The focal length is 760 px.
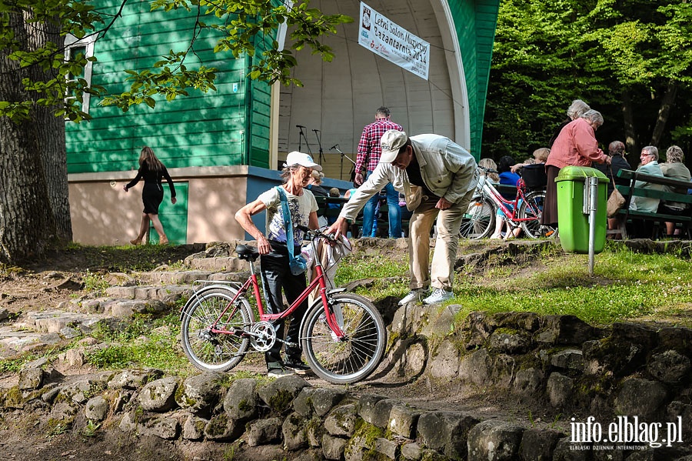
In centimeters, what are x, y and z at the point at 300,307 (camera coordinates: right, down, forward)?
(-38, 63, 622)

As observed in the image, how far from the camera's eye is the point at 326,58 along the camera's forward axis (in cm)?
802

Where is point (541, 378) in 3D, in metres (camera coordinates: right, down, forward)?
(1.25, 0.94, 4.85)

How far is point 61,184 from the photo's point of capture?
445 inches

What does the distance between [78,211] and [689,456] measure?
12217mm

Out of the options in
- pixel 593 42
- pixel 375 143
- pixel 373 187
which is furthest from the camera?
pixel 593 42

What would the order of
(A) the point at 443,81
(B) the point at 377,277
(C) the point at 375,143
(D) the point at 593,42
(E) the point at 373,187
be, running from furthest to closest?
(D) the point at 593,42 → (A) the point at 443,81 → (C) the point at 375,143 → (B) the point at 377,277 → (E) the point at 373,187

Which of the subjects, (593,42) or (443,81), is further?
(593,42)

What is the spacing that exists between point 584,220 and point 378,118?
3.76m

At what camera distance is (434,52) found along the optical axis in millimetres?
17641

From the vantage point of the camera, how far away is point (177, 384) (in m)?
5.97

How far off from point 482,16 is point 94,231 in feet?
36.1

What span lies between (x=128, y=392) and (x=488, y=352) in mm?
2975

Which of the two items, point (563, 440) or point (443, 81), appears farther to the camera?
point (443, 81)

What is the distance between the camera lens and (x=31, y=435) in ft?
20.7

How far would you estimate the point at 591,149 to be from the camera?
8.45 metres

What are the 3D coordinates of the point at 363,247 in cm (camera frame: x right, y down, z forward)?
(22, 22, 966)

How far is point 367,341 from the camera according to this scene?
5.78 m

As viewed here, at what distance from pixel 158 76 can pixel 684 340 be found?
19.7 feet

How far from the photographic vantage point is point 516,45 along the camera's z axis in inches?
1040

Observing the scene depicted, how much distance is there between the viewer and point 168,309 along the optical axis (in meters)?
8.26

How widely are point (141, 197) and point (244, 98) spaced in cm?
263

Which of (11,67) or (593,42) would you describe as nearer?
(11,67)
